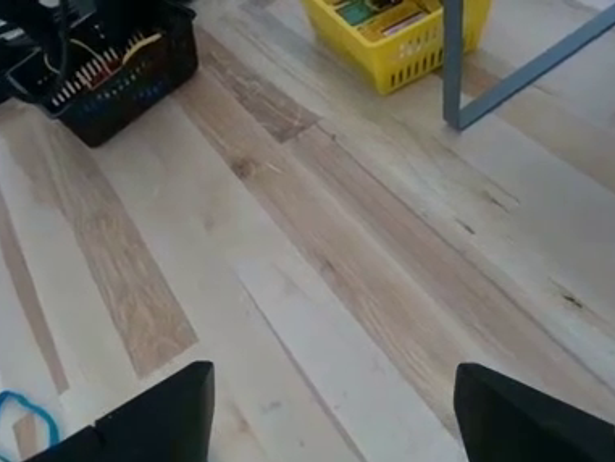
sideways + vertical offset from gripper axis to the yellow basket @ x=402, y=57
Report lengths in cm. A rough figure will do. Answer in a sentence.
The horizontal and vertical correction to target the yellow basket @ x=402, y=57 is 7 cm to the right and 8 cm up.
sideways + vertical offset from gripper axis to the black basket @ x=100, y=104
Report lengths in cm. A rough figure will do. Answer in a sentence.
The horizontal and vertical correction to target the black basket @ x=100, y=104 is 17 cm to the left and 5 cm up.
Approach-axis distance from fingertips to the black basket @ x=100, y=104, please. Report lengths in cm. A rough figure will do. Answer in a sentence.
The remaining forward travel before the fingers are even with the black basket @ x=100, y=104 is 38 cm.
